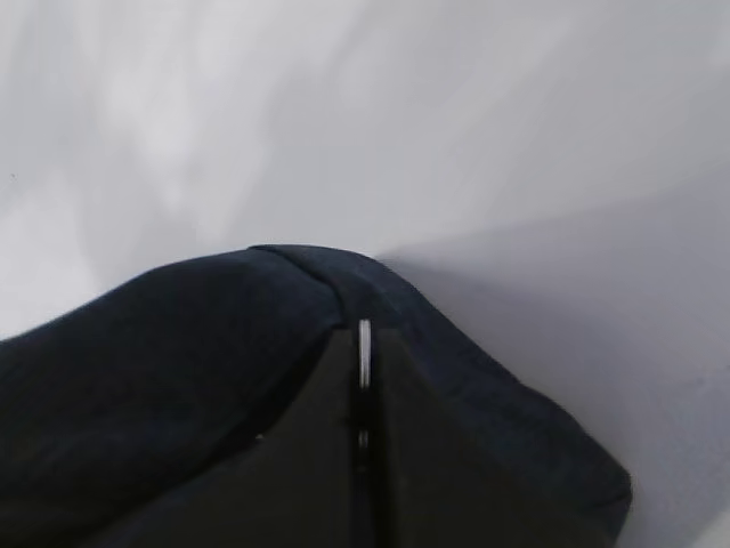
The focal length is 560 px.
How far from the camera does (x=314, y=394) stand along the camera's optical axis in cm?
9.2

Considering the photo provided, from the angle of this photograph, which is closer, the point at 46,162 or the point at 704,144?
the point at 704,144

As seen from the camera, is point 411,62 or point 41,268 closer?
point 411,62

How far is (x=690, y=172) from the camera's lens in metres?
0.167

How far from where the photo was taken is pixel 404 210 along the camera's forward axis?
0.228m

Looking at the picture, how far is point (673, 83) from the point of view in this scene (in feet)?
0.563

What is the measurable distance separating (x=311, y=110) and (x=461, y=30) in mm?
81

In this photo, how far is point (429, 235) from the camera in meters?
0.219

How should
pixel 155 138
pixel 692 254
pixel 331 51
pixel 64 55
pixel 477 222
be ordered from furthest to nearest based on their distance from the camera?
pixel 64 55 → pixel 155 138 → pixel 331 51 → pixel 477 222 → pixel 692 254

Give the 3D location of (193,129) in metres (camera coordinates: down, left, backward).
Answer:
(-0.074, 0.104, -0.335)

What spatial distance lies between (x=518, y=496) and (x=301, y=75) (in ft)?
0.817

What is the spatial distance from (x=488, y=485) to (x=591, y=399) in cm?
12.3

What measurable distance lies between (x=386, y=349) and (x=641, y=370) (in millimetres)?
101

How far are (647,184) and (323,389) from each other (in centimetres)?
13.1

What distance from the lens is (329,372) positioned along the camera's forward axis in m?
0.100

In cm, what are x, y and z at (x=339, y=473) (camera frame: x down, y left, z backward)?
(2.8, 0.4, -7.1)

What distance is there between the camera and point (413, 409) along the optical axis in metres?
0.087

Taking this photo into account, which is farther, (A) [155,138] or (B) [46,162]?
(B) [46,162]

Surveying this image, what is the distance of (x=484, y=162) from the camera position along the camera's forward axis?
0.693ft

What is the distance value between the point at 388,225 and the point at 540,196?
0.063 m

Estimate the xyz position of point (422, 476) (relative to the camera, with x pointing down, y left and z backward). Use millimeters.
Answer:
(28, -7, -70)

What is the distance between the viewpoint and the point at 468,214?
0.692ft

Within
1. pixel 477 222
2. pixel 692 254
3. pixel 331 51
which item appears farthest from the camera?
pixel 331 51
